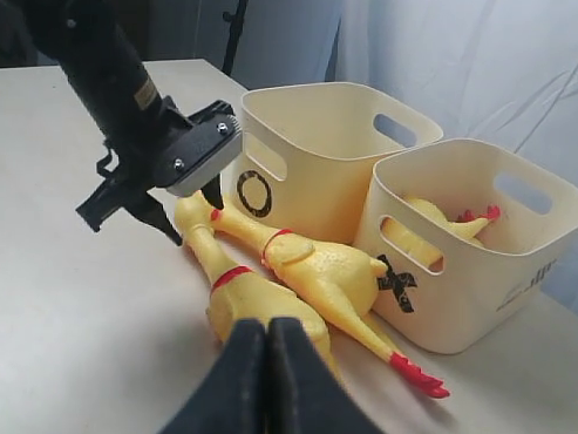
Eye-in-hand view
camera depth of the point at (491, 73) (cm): 88
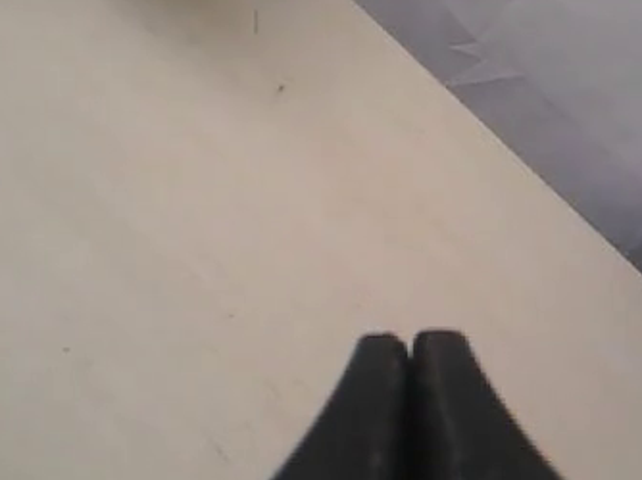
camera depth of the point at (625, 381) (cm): 56
